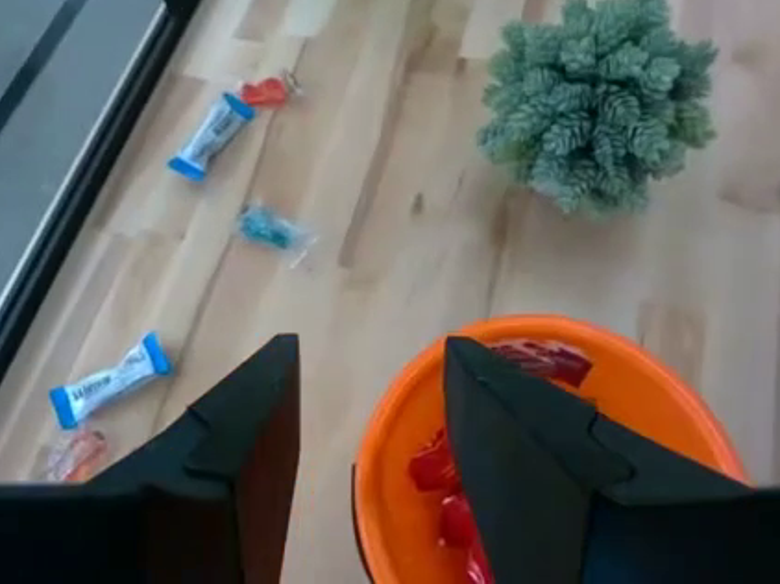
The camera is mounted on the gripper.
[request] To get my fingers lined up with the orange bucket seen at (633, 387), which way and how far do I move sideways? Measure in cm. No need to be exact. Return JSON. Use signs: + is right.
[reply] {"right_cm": 14}
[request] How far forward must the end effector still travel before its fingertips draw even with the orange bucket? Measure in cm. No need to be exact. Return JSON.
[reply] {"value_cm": 16}
